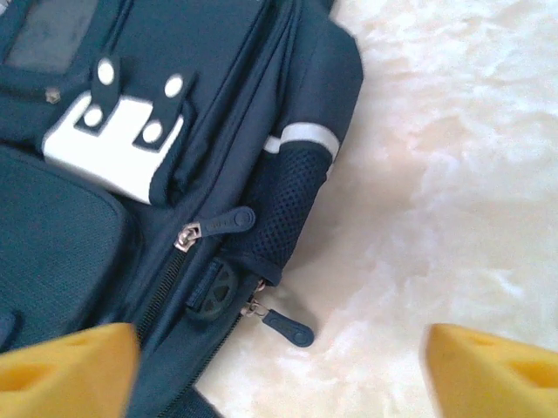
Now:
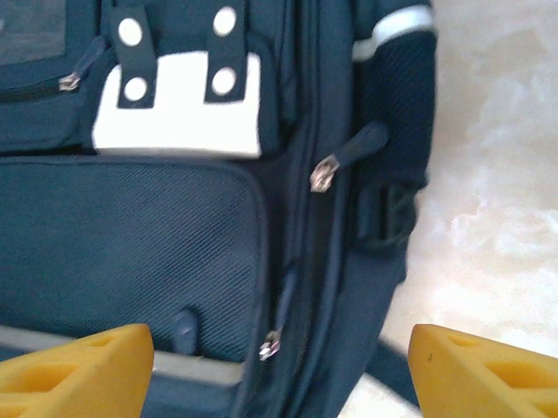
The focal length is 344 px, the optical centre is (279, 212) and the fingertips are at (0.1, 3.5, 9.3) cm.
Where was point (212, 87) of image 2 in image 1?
[143, 134]
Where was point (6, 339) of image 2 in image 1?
out of view
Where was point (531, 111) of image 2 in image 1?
[465, 180]
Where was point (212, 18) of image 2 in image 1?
[165, 79]
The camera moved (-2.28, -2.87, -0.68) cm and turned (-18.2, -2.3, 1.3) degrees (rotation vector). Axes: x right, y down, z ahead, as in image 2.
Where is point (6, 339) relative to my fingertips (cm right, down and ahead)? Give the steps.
In image 1: out of view, so can't triangulate
Estimated depth ≈ 19.6 cm
Right of the camera ≈ -15.7 cm
Down from the camera ≈ 7.3 cm
Offset = (right, down, depth) - fingertips = (-15.7, 7.3, 19.6) - (0.1, 3.5, 9.3) = (-15.8, 3.8, 10.3) cm
Between the fingers? no
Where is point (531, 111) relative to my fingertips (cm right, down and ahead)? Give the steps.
In image 1: (465, 180)
Lens distortion: small
With the camera's turn undone = (465, 180) rotated by (18.2, 2.3, -1.3) degrees = (499, 55)
Shift in y = 55 - 111 = -56 px
Pixels from centre = 55 - 212 = -157 px
Depth = (focal length · move down - pixels from centre · move ahead) / shift = (344 · (-2.87) - (-157) · (-0.68)) / (-56) = (-987.28 - 106.76) / (-56) = -1094.04 / (-56) = 19.5 cm
Right of the camera ≈ 14.5 cm
Down from the camera ≈ -5.8 cm
Offset = (right, down, depth) - fingertips = (14.5, -5.8, 19.5) - (0.1, 3.5, 9.3) = (14.4, -9.3, 10.2) cm
Between the fingers? no
